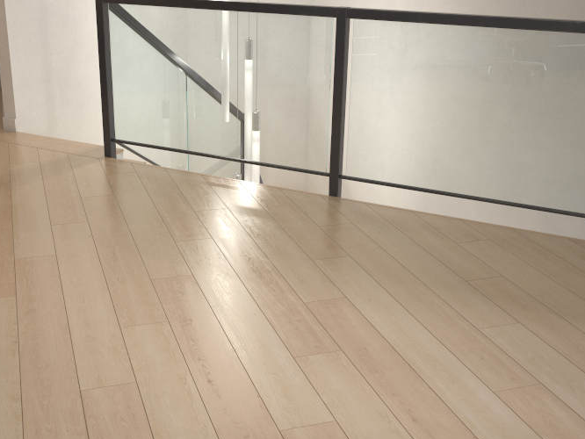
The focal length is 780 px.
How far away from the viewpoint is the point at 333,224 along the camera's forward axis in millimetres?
3876

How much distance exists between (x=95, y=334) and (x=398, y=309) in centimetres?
115

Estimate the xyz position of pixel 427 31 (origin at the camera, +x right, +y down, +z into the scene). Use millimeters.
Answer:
(649, -910, 3796)

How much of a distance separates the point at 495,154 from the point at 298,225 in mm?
1018

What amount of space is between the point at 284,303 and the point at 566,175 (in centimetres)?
157

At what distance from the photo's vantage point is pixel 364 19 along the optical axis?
12.8 ft

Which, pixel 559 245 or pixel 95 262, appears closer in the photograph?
pixel 95 262

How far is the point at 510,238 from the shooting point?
3766 millimetres

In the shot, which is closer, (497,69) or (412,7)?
(497,69)

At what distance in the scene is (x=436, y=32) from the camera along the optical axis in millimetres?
3778

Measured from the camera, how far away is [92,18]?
5.92m

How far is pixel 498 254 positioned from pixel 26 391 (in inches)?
84.5

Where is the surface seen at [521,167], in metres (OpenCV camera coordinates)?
(1.10, -0.25, 3.81)

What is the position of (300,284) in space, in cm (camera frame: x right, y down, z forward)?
(3, 27, 322)

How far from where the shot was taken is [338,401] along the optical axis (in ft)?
8.03

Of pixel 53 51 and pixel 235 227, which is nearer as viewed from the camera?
pixel 235 227

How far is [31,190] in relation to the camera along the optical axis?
4.23m

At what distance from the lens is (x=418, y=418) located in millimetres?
2381

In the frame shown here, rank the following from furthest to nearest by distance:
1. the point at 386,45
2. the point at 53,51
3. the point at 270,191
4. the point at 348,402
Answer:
the point at 53,51, the point at 270,191, the point at 386,45, the point at 348,402

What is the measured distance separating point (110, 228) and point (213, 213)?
54 cm

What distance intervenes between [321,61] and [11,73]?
240 centimetres

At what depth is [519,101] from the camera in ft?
12.2

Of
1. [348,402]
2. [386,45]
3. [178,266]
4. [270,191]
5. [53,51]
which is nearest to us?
[348,402]
